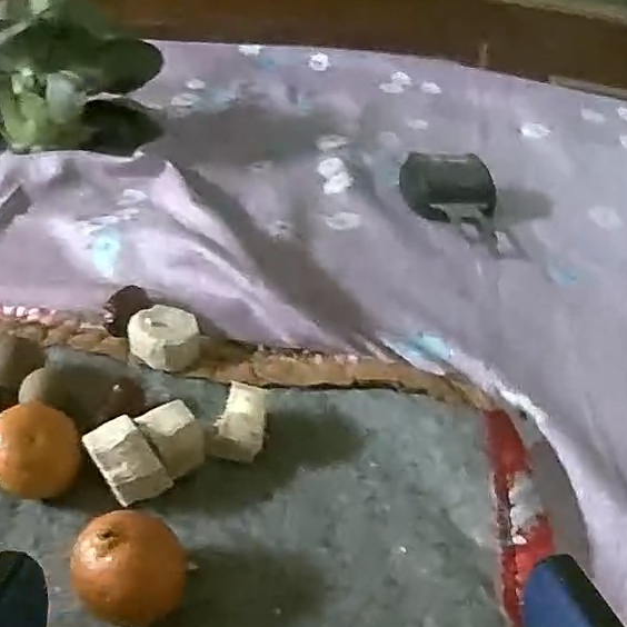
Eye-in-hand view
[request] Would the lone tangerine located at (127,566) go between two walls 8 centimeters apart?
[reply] Yes
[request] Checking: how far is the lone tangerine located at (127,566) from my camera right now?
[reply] Approx. 180 millimeters
